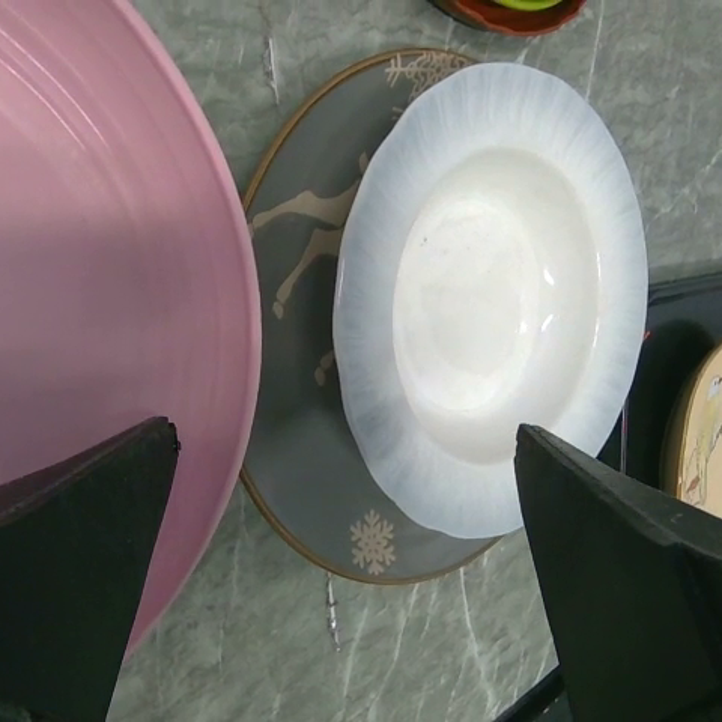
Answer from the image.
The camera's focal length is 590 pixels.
Q: If the robot turned its wrist camera as little as possible so that the pink plate located at [74, 300] ended up dead centre, would it turn right or left?
A: left
Q: Dragging the pink plate located at [74, 300] to the right in the image: toward the centre or away from the centre?
A: toward the centre
